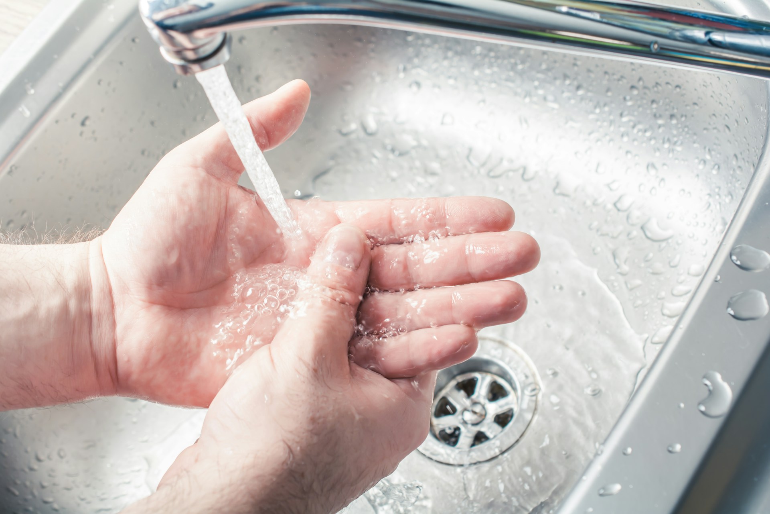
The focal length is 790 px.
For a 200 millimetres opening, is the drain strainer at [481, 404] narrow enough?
yes

